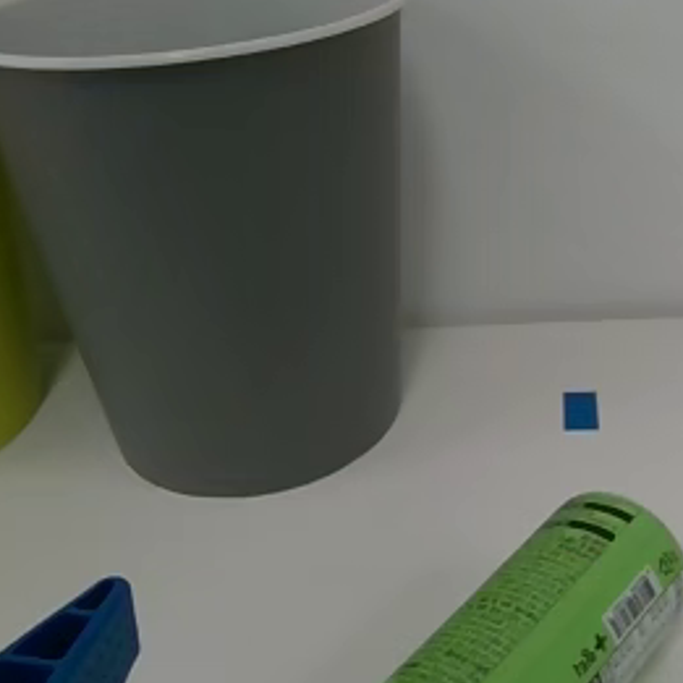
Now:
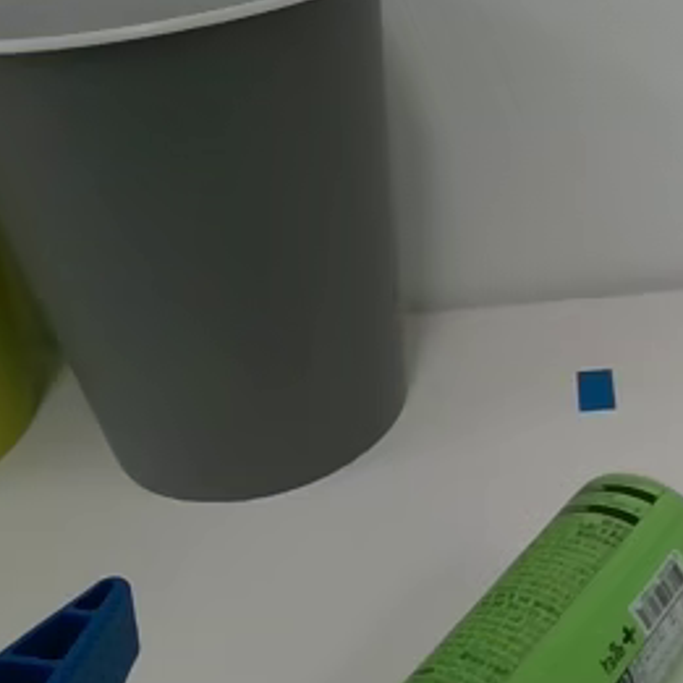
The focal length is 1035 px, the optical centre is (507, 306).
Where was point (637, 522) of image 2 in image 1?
[613, 538]
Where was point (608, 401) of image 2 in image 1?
[591, 422]
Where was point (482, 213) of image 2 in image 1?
[481, 235]
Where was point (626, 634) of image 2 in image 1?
[598, 641]
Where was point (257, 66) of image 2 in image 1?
[283, 94]
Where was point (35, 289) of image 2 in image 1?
[57, 287]
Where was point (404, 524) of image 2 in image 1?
[393, 529]
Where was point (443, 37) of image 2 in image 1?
[454, 67]
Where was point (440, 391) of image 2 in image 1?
[433, 403]
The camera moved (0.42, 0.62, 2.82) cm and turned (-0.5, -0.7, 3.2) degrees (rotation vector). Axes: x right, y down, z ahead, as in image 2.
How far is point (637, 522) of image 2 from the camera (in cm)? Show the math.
Same point in image 1: (613, 538)
Lens distortion: small
Corrected for the turn = (613, 538) rotated by (0.5, 0.7, -3.2) degrees = (638, 522)
Parallax in x = 638 - 637 = 1 px, too small to triangulate
Depth: about 35.8 cm
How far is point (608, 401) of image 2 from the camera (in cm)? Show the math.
Same point in image 1: (591, 422)
Lens distortion: small
Corrected for the turn = (591, 422) rotated by (0.5, 0.7, -3.2) degrees = (610, 408)
Parallax in y = 408 - 401 = 7 px, too small to triangulate
Depth: about 53.3 cm
